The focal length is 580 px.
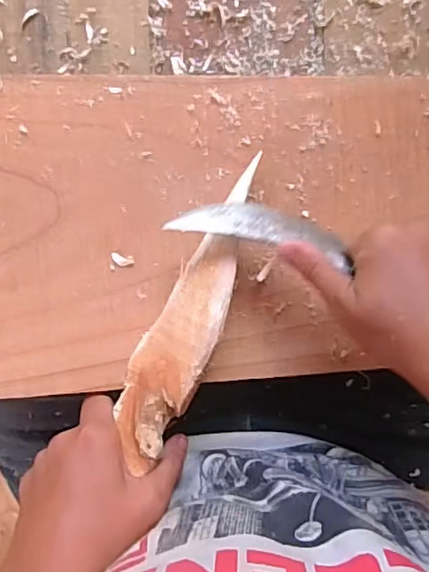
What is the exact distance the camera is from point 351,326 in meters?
0.34

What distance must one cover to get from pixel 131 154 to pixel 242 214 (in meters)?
0.08

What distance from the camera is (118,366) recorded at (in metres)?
0.40

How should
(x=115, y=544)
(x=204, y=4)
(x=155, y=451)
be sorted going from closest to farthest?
(x=115, y=544), (x=155, y=451), (x=204, y=4)

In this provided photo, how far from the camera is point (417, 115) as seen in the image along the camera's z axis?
1.329 feet

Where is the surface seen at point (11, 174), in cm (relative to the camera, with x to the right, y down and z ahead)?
(-12.9, -7.0, 36.8)

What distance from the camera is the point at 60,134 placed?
36.9 centimetres

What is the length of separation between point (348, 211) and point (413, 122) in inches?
2.92

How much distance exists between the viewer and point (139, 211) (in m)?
0.38

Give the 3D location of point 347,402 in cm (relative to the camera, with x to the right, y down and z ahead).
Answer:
(11.0, 9.6, 47.8)

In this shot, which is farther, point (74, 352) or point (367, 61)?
point (367, 61)

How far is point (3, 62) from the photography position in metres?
0.61

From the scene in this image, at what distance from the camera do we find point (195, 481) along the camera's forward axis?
1.290ft

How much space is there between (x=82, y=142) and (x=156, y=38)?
29.7 centimetres

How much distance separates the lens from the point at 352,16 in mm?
626

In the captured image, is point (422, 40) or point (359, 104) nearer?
point (359, 104)

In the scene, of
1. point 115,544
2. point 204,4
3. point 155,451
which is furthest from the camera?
point 204,4

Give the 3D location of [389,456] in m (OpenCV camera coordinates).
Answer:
(0.146, 0.142, 0.481)

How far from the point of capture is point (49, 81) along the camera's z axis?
14.34 inches

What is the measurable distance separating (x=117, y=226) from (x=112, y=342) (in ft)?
0.26

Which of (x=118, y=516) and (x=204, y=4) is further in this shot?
(x=204, y=4)

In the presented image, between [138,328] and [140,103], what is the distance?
147 millimetres

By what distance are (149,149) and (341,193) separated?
0.13m
